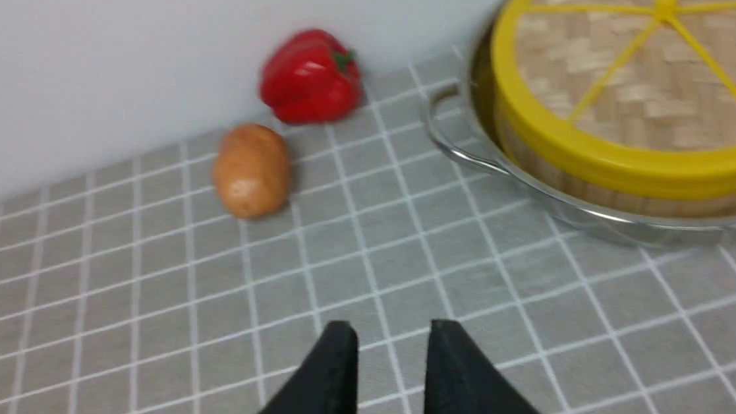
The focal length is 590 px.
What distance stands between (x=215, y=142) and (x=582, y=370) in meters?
0.383

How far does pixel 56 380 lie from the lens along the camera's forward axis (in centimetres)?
45.0

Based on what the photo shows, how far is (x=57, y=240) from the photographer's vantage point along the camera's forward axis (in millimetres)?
537

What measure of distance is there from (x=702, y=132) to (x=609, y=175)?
5.9cm

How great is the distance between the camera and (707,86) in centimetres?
37.4

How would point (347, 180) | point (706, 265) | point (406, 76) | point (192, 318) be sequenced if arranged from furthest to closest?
point (406, 76), point (347, 180), point (192, 318), point (706, 265)

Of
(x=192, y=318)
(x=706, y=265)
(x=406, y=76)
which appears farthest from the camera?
(x=406, y=76)

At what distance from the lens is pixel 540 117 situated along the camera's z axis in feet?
1.274

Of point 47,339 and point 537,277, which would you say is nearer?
point 537,277

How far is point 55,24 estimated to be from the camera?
0.481 metres

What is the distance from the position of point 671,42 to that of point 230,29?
349 mm

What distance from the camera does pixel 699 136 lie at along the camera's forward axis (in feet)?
1.182

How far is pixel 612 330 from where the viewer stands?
1.260 ft

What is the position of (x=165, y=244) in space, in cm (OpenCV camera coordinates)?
(-17.1, 3.2, 50.8)

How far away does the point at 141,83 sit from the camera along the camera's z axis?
541 millimetres

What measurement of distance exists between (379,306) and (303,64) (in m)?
0.218

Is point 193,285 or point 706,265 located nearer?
point 706,265

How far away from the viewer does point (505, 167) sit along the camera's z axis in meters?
0.393

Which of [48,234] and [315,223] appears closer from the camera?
[315,223]

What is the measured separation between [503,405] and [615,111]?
33.4 cm

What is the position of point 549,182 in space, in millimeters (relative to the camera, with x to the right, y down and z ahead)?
(127, -17, 415)

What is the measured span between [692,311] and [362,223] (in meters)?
0.241

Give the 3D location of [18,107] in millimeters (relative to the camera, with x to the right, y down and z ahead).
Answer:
(-303, -87, 527)
